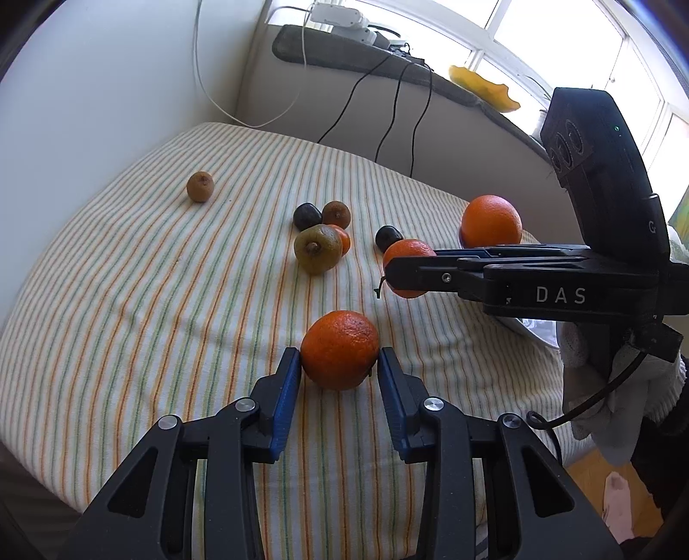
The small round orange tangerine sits 4.3 inches from the camera.
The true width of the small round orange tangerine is 1.5 inches.
